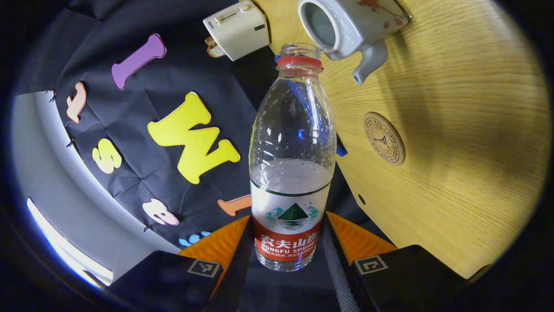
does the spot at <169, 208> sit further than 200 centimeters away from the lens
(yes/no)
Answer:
no
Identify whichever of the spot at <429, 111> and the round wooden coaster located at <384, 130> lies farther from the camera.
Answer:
the round wooden coaster located at <384, 130>
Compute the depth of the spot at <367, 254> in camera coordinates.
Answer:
8.0 centimeters
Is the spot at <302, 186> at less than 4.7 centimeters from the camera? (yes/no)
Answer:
no
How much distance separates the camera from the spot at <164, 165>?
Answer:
71.8 centimeters
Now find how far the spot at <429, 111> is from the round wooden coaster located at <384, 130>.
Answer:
10.7 centimeters
